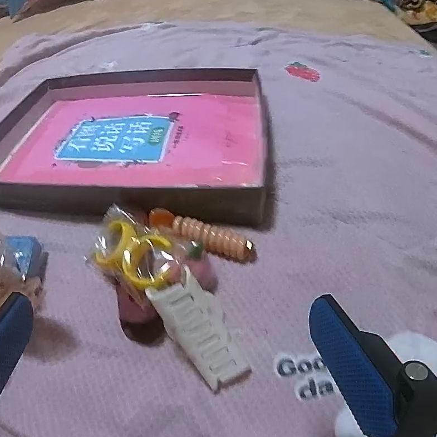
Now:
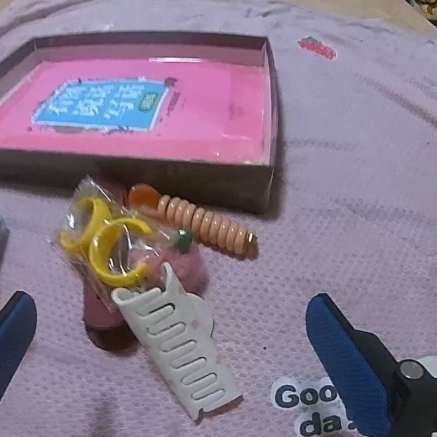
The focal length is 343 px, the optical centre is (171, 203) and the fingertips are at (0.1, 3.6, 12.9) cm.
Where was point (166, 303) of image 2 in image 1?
[187, 295]
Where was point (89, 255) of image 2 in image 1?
[123, 266]
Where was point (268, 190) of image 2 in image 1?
[261, 206]
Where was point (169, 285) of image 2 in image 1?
[188, 283]
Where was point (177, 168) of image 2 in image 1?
[186, 193]
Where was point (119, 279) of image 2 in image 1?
[147, 283]
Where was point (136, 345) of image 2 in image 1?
[163, 337]
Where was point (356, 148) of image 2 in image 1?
[338, 163]
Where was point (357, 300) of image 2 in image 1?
[339, 289]
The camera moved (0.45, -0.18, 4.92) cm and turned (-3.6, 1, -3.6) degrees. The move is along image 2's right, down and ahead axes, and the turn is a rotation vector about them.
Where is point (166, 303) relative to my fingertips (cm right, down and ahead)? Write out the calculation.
In image 1: (187, 295)
Lens distortion: small
Without the rotation = (187, 295) rotated by (3.6, -1, 3.6) degrees = (176, 273)
Shift in y = 273 - 303 = -30 px
Pixels from centre = 273 - 203 = 70 px
Depth = (focal length * move down - pixels from centre * move ahead) / shift = (343 * (-0.18) - 70 * 4.92) / (-30) = (-61.74 - 344.4) / (-30) = -406.14 / (-30) = 13.5 cm
Right of the camera ~ -0.2 cm
Down from the camera ~ 4.1 cm
From the fingertips = (right, down, depth) - fingertips = (-0.2, 4.1, 13.5) - (0.1, 3.6, 12.9) = (-0.3, 0.5, 0.6) cm
Between the fingers? yes
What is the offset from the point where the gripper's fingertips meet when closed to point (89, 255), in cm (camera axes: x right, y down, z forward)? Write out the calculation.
In image 1: (123, 266)
Lens distortion: small
Without the rotation = (123, 266) rotated by (3.6, -1, 3.6) degrees = (114, 241)
Shift in x = 114 - 89 = 25 px
Pixels from centre = 114 - 171 = -57 px
Depth = (focal length * move right - pixels from centre * move ahead) / shift = (343 * 0.45 - (-57) * 4.92) / 25 = (154.35 - (-280.44)) / 25 = 434.79 / 25 = 17.4 cm
Right of the camera ~ -4.3 cm
Down from the camera ~ 2.7 cm
From the fingertips = (right, down, depth) - fingertips = (-4.3, 2.7, 17.4) - (0.1, 3.6, 12.9) = (-4.4, -0.9, 4.5) cm
Between the fingers? no
